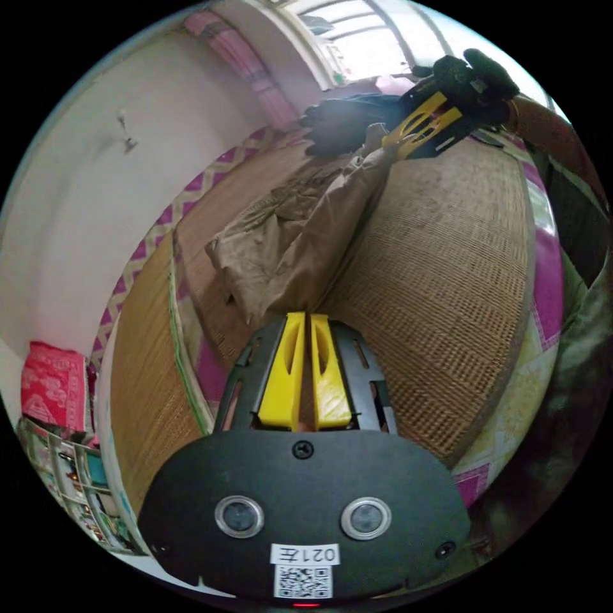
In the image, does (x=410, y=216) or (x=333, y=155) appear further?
(x=333, y=155)

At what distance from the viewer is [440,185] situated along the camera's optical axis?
27.2 cm

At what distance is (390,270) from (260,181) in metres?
0.83

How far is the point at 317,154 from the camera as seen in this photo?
0.59 meters

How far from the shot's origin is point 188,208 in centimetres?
138.4

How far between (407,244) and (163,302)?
0.83 meters

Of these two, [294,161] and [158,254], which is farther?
[158,254]

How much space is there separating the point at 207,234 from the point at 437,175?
2.820 feet

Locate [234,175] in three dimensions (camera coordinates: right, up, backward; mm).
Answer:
(-620, 1109, -1141)

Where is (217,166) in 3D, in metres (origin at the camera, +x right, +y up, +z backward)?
(-0.962, 1.495, -1.342)

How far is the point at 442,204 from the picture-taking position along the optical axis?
0.831ft

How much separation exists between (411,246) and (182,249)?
101.8 centimetres

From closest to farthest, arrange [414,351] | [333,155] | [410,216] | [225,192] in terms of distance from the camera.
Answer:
[414,351]
[410,216]
[333,155]
[225,192]

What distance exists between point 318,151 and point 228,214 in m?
0.48

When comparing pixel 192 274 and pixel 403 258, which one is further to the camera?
pixel 192 274

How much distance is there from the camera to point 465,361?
159mm

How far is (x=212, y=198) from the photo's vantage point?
105.6 centimetres

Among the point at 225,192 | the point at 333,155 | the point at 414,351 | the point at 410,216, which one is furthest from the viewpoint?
the point at 225,192

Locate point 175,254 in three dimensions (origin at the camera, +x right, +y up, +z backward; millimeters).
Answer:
(-770, 326, -821)

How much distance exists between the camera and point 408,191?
0.30 meters

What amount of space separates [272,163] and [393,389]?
1217 mm

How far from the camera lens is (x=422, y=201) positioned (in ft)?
0.91

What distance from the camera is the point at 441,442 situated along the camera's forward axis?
0.14 meters
